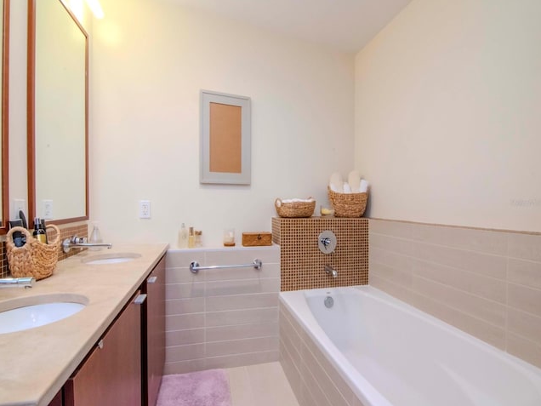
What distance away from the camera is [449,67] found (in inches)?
54.8

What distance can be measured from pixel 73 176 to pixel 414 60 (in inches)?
90.8

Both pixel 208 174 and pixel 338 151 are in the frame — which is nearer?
pixel 208 174

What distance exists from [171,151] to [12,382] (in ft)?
5.21

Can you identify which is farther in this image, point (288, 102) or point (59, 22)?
point (288, 102)

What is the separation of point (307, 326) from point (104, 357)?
3.24ft

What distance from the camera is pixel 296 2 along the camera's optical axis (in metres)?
1.70

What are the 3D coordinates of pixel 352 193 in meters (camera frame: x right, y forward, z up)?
(0.67, 1.99, 0.08)

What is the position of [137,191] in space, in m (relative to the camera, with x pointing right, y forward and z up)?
(-0.96, 1.74, 0.09)

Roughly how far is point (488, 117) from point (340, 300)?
1.44m

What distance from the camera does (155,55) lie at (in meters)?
1.77

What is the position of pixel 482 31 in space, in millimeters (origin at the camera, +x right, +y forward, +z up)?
(1072, 1223, 864)

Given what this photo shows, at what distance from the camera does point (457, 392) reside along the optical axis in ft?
3.82

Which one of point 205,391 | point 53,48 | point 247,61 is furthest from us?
point 247,61

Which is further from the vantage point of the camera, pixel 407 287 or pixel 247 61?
pixel 247 61

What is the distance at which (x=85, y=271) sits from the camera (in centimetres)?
106

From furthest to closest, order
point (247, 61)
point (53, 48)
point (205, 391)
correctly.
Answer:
point (247, 61) > point (205, 391) > point (53, 48)

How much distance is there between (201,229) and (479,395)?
180cm

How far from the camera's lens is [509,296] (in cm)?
109

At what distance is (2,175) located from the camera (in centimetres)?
94

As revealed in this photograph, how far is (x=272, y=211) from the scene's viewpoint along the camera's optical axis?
2.03 metres

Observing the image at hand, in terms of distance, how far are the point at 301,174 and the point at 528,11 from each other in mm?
1470

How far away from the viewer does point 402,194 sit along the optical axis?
1.72m
